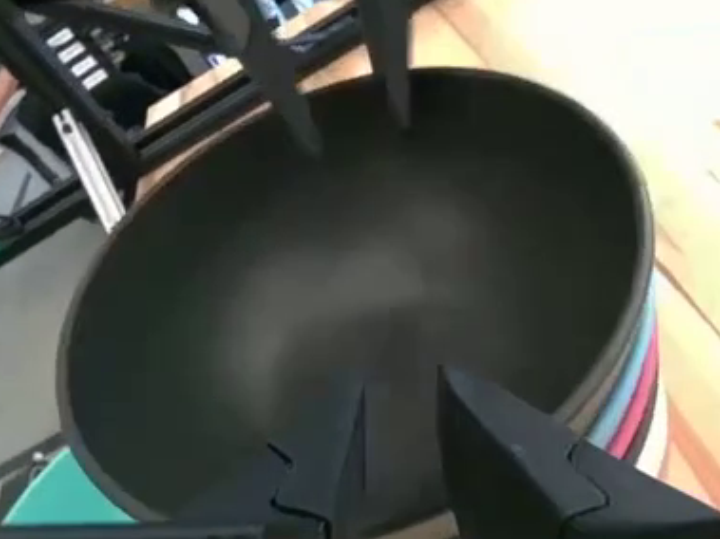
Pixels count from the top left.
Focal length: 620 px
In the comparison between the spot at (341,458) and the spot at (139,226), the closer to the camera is the spot at (341,458).
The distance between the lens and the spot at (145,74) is 1.789 m.
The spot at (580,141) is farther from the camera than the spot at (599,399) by 0.044 m.
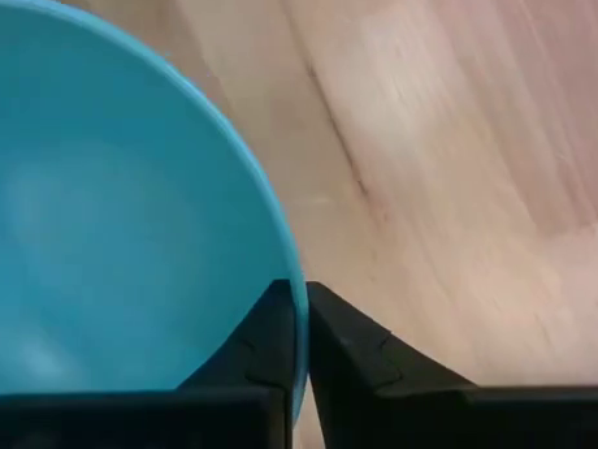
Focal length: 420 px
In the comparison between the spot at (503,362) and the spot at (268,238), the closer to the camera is the spot at (268,238).
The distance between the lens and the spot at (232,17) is 0.177 m.
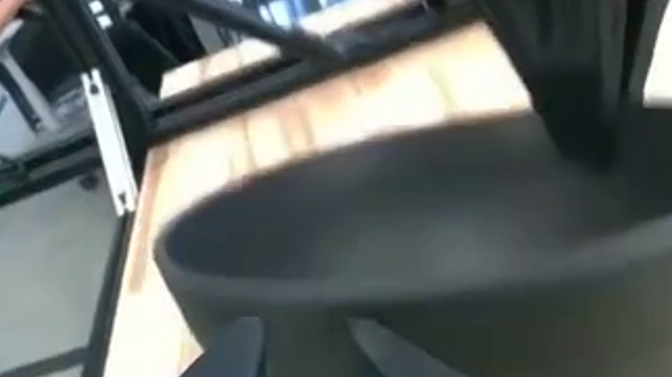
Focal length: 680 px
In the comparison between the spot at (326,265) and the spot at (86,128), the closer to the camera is the spot at (326,265).
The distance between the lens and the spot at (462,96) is 0.614 m.
